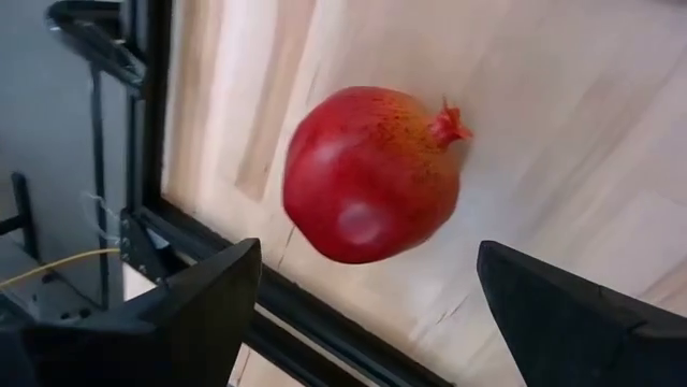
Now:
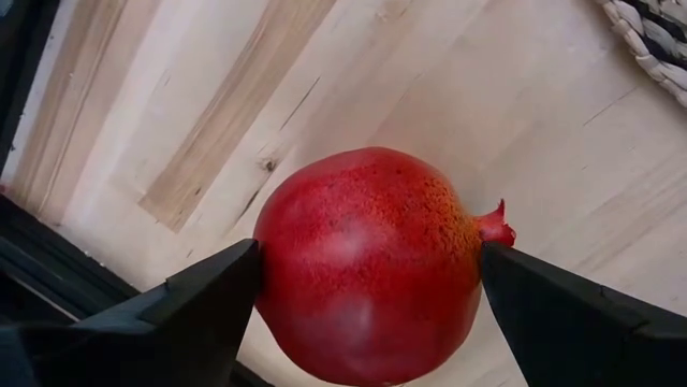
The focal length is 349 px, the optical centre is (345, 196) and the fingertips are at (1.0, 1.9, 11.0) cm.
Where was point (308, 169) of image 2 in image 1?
[306, 119]
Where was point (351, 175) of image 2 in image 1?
[323, 110]
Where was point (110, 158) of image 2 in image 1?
[213, 158]
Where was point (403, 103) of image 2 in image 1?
[381, 58]
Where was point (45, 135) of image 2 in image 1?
[178, 153]
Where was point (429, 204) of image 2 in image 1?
[372, 112]
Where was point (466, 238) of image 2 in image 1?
[409, 130]
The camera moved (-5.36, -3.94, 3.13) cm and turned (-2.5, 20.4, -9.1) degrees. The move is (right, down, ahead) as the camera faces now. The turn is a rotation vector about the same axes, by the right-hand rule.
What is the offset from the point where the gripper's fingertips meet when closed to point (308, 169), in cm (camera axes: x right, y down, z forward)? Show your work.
Match in image 1: (306, 119)
Lens distortion: small
Without the rotation = (306, 119) rotated by (2.5, -20.4, 9.1) degrees = (185, 77)
Parallax in x = 185 - 308 = -123 px
Pixels from centre = 185 - 345 = -160 px
Depth = (focal length * move right - pixels from centre * move ahead) / parallax = (349 * (-5.36) - (-160) * 3.13) / (-123) = (-1870.64 - (-500.8)) / (-123) = -1369.84 / (-123) = 11.1 cm
Right of the camera = (x - centre x) * depth / focal length = (308 - 345) * 11.1 / 349 = -1.2 cm
Down from the camera = (y - centre y) * depth / focal length = (169 - 196) * 11.1 / 349 = -0.9 cm
From the fingertips = (right, down, depth) - fingertips = (-1.2, -0.9, 11.1) - (1.0, 1.9, 11.0) = (-2.2, -2.8, 0.1) cm
Between the fingers? no
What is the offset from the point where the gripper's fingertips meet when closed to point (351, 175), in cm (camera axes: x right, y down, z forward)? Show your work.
Match in image 1: (323, 110)
Lens distortion: small
Without the rotation = (323, 110) rotated by (2.5, -20.4, 9.1) degrees = (206, 72)
Parallax in x = 206 - 351 = -145 px
Pixels from centre = 206 - 345 = -139 px
Depth = (focal length * move right - pixels from centre * move ahead) / parallax = (349 * (-5.36) - (-139) * 3.13) / (-145) = (-1870.64 - (-435.07)) / (-145) = -1435.57 / (-145) = 9.9 cm
Right of the camera = (x - centre x) * depth / focal length = (351 - 345) * 9.9 / 349 = 0.2 cm
Down from the camera = (y - centre y) * depth / focal length = (175 - 196) * 9.9 / 349 = -0.6 cm
From the fingertips = (right, down, depth) - fingertips = (0.2, -0.6, 9.9) - (1.0, 1.9, 11.0) = (-0.8, -2.5, -1.1) cm
Between the fingers? no
